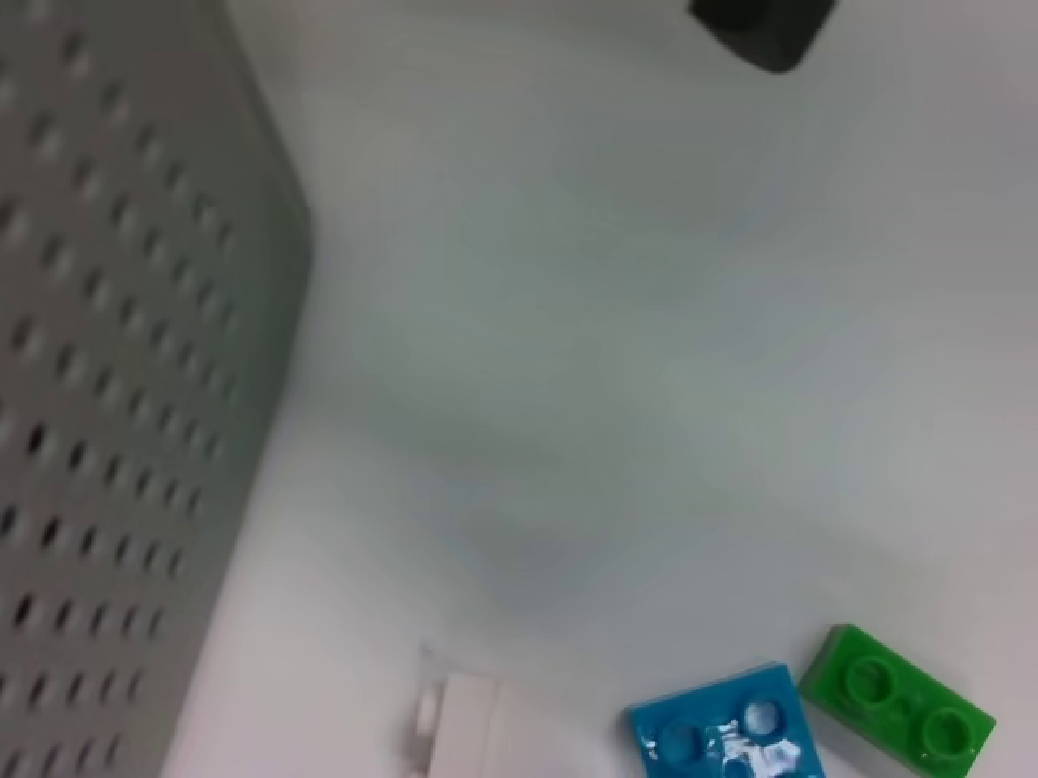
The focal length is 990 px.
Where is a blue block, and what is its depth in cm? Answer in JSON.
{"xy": [733, 728], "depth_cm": 18.3}
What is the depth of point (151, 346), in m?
0.14
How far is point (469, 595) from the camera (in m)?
0.20
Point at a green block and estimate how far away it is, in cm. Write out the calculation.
Position in the image: (860, 681)
Edge pixels: (873, 741), (920, 670)
Size in pixels = sqrt((920 - 873)^2 + (741 - 670)^2) = 85 px
Actual size: about 1.6 cm
Depth = focal length * actual size / size in pixels = 990 * 1.6 / 85 = 18.6 cm
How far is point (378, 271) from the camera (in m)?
0.22
